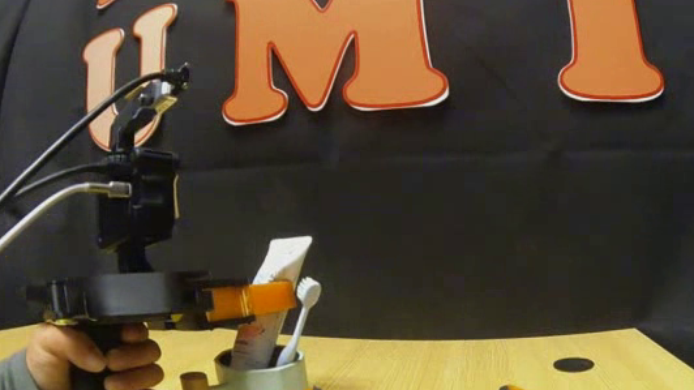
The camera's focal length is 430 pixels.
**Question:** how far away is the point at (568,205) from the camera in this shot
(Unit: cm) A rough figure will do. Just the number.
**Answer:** 50

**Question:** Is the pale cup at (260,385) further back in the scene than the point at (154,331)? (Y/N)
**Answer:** N

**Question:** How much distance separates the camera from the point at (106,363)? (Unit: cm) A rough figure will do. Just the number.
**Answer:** 21

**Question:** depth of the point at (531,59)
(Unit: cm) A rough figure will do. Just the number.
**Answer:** 49

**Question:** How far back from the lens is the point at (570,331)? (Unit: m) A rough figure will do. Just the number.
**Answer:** 0.52

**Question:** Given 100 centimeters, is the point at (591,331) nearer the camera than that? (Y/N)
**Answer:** Y

